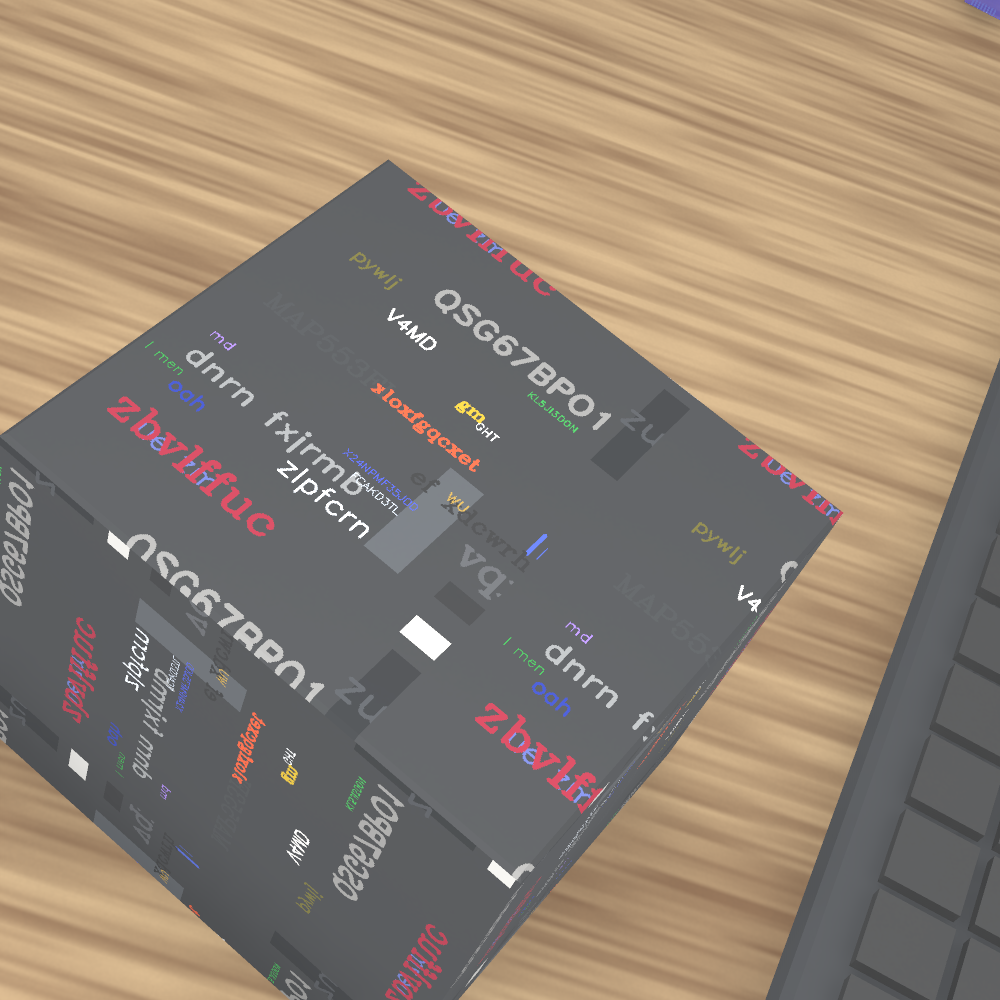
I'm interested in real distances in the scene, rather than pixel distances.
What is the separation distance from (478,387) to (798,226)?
7.79 inches

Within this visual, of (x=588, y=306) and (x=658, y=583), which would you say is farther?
(x=588, y=306)

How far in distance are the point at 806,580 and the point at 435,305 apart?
0.137 m

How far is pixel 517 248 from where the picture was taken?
44.2 cm

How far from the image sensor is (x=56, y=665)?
304mm

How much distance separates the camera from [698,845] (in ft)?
1.194

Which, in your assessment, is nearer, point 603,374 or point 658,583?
point 658,583

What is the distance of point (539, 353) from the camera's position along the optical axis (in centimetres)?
30.6

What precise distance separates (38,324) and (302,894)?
0.503 ft

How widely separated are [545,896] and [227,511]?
0.112 meters

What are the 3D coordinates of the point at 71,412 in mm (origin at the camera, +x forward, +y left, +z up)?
(275, 63, 13)

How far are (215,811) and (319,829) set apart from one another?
2.6 centimetres

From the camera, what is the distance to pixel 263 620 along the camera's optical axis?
264 mm

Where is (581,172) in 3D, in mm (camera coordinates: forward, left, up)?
(463, -20, 81)

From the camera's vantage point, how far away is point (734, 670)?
1.279 feet

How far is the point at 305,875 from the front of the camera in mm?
292

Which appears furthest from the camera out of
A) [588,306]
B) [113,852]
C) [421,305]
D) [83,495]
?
[588,306]

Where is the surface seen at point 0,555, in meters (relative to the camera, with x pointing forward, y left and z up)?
(0.293, 0.078, -0.009)

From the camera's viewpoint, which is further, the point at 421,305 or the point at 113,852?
the point at 113,852

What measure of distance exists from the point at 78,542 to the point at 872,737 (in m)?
0.174

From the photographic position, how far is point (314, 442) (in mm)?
284

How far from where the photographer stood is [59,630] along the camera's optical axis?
0.971 feet

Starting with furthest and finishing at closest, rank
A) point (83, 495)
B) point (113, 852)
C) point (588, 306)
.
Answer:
1. point (588, 306)
2. point (113, 852)
3. point (83, 495)
